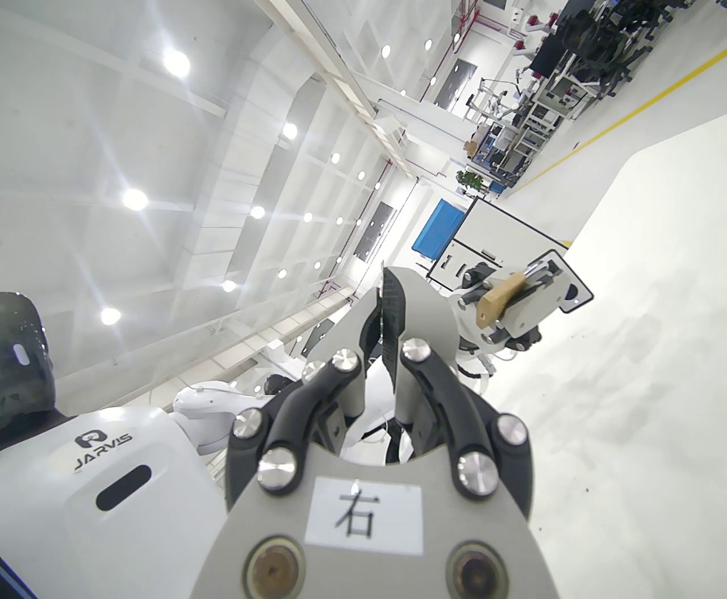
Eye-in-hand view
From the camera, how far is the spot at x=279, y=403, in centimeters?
7.7
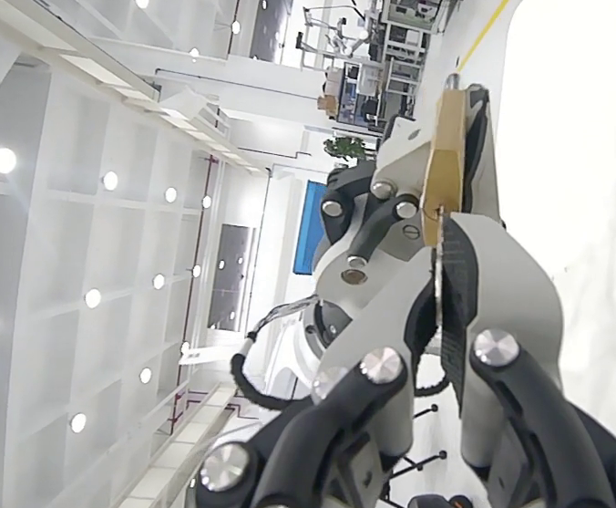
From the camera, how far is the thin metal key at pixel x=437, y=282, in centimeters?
10.9
